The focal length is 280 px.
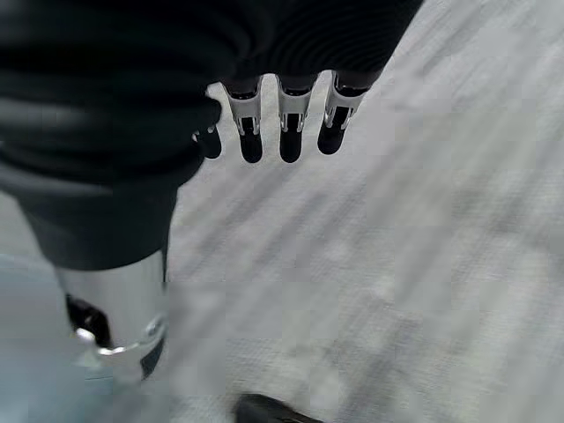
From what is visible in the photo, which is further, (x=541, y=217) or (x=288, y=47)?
(x=541, y=217)

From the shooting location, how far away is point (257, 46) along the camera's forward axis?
70mm

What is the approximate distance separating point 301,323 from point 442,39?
2.827 feet

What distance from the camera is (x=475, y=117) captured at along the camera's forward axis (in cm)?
62.8

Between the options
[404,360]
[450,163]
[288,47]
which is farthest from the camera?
[450,163]

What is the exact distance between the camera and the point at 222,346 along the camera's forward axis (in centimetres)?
50.9

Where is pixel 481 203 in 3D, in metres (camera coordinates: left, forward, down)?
(-0.417, 0.539, -0.045)

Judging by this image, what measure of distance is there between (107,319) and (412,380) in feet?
1.67

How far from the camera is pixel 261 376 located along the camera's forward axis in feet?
1.57

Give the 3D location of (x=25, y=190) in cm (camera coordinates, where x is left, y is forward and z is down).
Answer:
(4.4, 5.0, -0.6)

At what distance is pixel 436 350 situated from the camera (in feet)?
1.48

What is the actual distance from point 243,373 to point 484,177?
0.60 metres

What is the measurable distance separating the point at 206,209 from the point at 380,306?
419mm

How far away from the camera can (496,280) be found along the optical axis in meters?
0.47

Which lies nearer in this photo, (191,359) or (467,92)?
(191,359)

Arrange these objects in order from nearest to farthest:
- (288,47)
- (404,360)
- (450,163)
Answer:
(288,47) < (404,360) < (450,163)

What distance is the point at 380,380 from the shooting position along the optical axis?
448mm

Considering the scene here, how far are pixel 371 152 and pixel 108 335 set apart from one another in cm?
66.2

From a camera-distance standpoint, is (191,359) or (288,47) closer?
(288,47)

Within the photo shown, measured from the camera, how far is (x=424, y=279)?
1.630ft

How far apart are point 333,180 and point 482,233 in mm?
298

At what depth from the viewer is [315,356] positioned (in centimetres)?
47.7

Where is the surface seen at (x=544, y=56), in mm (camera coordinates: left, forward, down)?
(-695, 673, -427)
